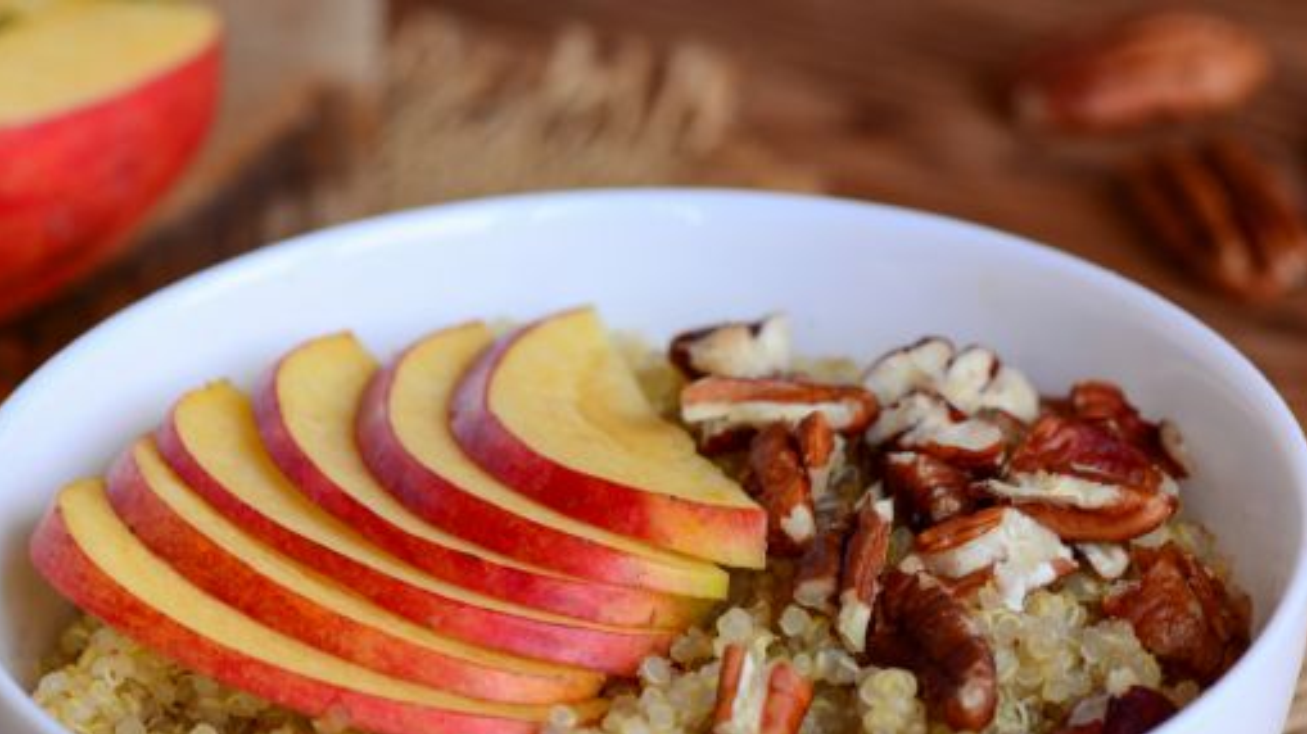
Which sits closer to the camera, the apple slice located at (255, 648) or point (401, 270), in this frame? For the apple slice located at (255, 648) versus point (401, 270), closer to the camera is the apple slice located at (255, 648).
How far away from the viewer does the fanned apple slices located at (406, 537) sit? The estimated depth of the fanned apple slices located at (406, 537) from the camera is 33.0 centimeters.
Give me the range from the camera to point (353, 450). The camera is separated from point (353, 450) by 35.2 centimeters.
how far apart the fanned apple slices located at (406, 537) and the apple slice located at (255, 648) Measured in 3D, the distance from the fanned apple slices located at (406, 537) to the apple slice located at (255, 648) is 2.1 centimeters.
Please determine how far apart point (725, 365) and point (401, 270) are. Measured point to point, point (725, 365) and point (401, 270) are 4.7 centimeters apart.
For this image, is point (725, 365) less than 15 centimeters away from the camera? No.
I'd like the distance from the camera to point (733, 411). The estimated depth of point (733, 411) from the camera is 35.2 centimeters.
